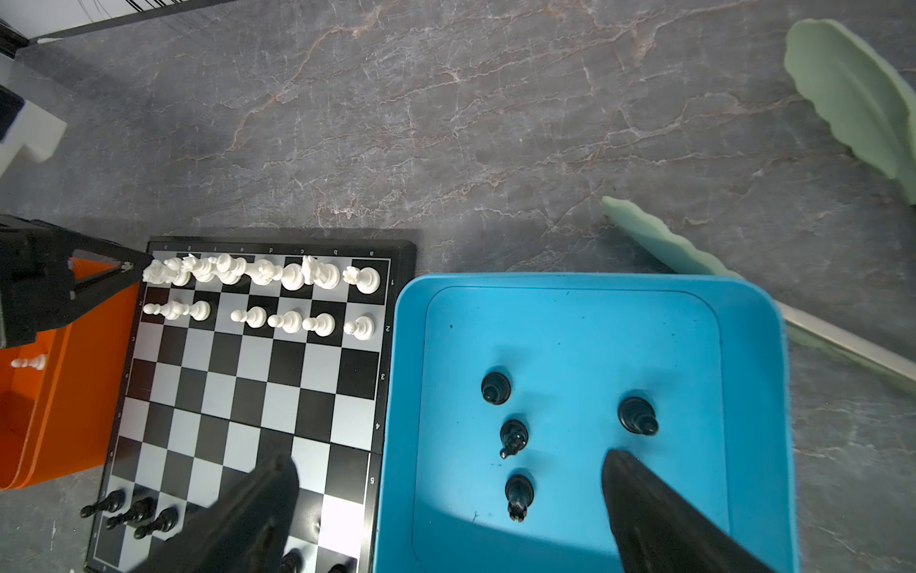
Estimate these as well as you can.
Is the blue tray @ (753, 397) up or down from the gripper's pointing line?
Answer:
You'd move down.
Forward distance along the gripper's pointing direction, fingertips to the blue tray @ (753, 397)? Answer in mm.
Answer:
I'd say 50 mm.
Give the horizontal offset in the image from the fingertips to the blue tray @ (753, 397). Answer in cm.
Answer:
About 14.6 cm to the right.
